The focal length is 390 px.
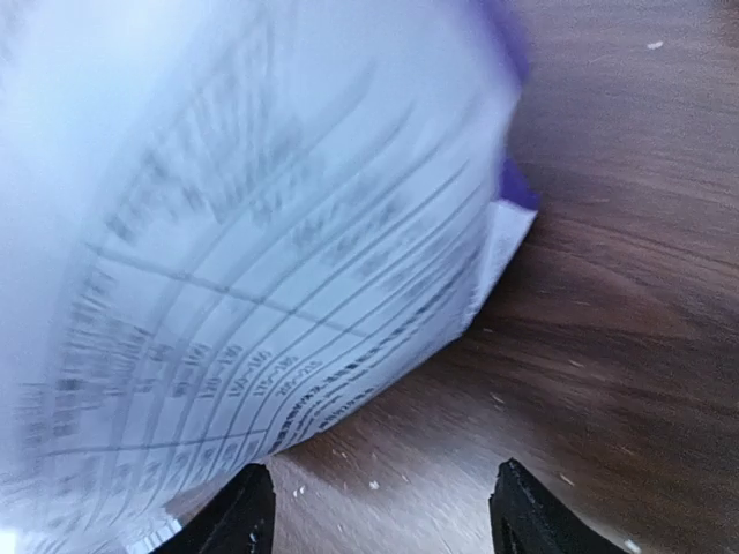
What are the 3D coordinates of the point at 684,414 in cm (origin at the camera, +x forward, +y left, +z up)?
(10.7, -11.4, -5.2)

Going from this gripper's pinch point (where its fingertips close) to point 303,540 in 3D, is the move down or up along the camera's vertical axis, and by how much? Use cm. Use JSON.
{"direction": "down", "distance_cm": 10.0}

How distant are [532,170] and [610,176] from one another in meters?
0.038

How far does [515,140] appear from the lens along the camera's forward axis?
182 mm

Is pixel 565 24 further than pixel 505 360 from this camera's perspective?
Yes

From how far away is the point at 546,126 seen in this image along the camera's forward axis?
0.569 feet

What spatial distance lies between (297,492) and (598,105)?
0.263 m

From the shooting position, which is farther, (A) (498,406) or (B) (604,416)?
(A) (498,406)

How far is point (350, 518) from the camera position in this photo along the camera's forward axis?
17.6 cm

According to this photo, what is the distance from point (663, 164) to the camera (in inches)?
5.27

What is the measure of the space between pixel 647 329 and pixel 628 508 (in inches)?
2.74

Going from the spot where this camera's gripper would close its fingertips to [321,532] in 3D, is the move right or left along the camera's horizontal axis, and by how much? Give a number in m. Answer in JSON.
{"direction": "left", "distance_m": 0.031}

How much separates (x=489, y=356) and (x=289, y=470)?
137 mm

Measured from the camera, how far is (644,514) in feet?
0.337

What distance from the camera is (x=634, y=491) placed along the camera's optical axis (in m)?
0.109

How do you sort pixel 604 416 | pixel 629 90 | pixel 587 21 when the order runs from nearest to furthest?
pixel 604 416
pixel 629 90
pixel 587 21

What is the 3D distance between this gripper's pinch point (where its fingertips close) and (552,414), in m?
0.083

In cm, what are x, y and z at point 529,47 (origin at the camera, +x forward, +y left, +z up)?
(19.0, -9.0, 13.2)

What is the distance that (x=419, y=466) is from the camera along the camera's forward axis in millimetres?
164

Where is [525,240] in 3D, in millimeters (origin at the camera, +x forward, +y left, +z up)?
(166, -67, 15)

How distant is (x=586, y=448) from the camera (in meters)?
0.126

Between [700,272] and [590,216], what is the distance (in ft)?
0.177

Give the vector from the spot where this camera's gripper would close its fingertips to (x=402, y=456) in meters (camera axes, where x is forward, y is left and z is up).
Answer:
(0.079, -0.011, -0.031)

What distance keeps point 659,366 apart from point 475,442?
82mm

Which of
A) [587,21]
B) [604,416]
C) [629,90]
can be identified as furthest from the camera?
[587,21]

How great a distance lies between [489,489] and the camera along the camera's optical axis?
14.3 centimetres
